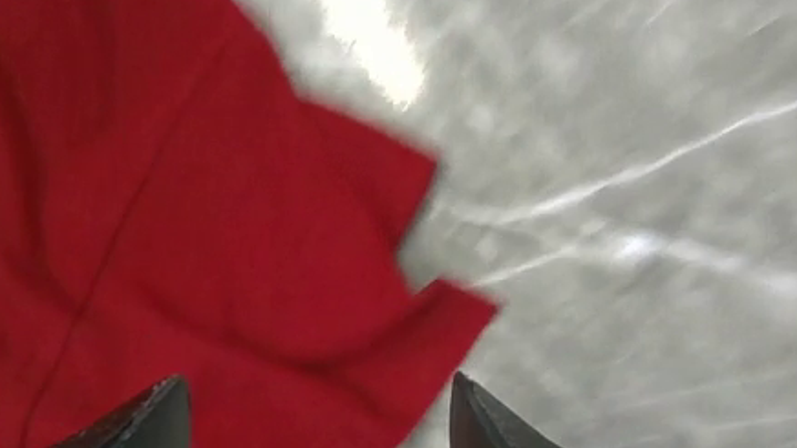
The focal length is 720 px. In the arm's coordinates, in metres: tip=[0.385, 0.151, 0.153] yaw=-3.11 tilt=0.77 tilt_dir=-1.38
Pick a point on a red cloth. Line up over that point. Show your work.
Red cloth: at (44, 185)
Spot straight below the gripper: (389, 310)
Offset right in the picture ≈ -0.144 m
Offset up in the picture ≈ 0.051 m
Picture right, in the arm's axes = (cos(yaw), sin(yaw)) = (cos(-3.11), sin(-3.11)) = (-1.000, -0.032)
Picture up, in the arm's axes = (-sin(yaw), cos(yaw)) = (0.032, -1.000)
Move = offset right * picture right + offset up * picture up = -0.144 * (-1.000, -0.032) + 0.051 * (0.032, -1.000) = (0.146, -0.046) m
Goal = tip + move = (0.385, 0.151) + (0.146, -0.046) = (0.531, 0.105) m
Length of the move = sqrt(0.146^2 + (-0.046)^2) = 0.153 m
Already lined up (within 0.02 m)? 0.153 >= 0.02, so no
